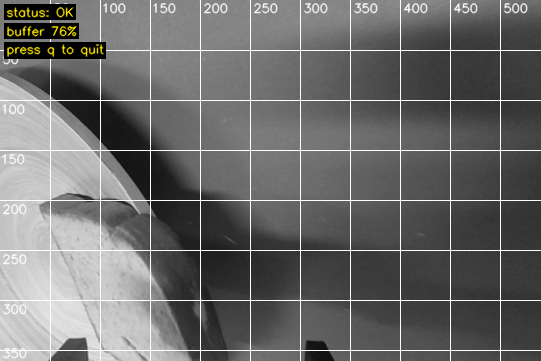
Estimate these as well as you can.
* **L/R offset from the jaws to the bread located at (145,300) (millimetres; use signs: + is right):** -26
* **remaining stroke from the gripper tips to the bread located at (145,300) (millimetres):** 13
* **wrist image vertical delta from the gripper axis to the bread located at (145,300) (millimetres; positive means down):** -18
